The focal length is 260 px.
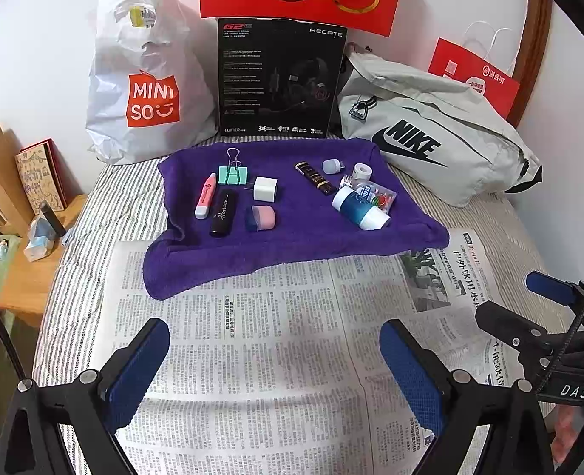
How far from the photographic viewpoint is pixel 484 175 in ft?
1.131

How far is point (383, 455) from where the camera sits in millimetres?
170

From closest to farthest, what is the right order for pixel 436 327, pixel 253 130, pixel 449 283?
pixel 436 327, pixel 449 283, pixel 253 130

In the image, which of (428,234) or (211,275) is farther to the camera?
(428,234)

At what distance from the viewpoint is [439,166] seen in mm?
386

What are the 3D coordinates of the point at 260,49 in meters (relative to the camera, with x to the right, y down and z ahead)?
(-0.045, -0.306, 0.340)

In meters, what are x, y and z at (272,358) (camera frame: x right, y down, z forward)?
(-0.017, 0.115, 0.230)

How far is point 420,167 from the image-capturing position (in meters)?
0.413

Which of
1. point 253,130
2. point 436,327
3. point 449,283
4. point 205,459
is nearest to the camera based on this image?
point 205,459

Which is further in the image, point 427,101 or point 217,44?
point 427,101

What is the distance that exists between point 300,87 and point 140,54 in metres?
0.272

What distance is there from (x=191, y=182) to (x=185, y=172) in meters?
0.020

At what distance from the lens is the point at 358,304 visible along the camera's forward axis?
27.9cm

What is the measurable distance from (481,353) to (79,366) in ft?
1.543

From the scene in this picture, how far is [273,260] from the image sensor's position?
289mm

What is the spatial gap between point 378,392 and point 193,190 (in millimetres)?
344

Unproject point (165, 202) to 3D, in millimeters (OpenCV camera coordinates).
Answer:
(-156, -44, 295)

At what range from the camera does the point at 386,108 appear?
16.21 inches

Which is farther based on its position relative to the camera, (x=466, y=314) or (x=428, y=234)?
(x=428, y=234)

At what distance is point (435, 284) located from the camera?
12.05 inches

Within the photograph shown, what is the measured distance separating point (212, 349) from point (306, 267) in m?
0.140

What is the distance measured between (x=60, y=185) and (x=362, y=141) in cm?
78.3

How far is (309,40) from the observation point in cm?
33.6
